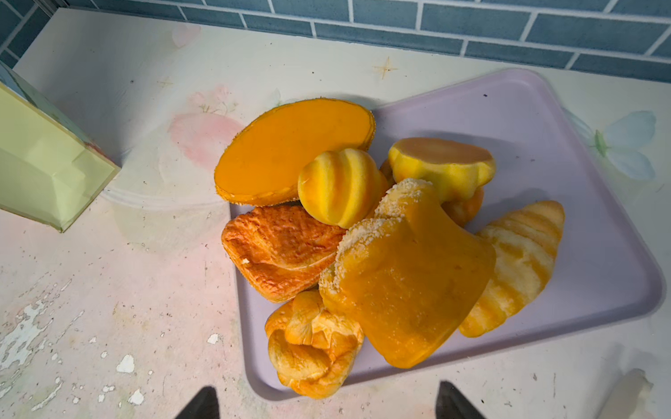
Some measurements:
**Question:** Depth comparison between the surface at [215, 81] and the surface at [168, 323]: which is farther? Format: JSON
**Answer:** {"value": "surface at [215, 81]"}

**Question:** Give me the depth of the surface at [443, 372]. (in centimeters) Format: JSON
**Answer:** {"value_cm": 27.3}

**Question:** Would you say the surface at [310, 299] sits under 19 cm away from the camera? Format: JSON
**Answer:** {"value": false}

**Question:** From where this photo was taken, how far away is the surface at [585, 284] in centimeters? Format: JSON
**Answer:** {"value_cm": 28.5}

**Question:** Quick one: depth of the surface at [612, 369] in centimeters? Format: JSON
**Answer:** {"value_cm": 26.1}

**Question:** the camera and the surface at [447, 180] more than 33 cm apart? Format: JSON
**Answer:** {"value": false}

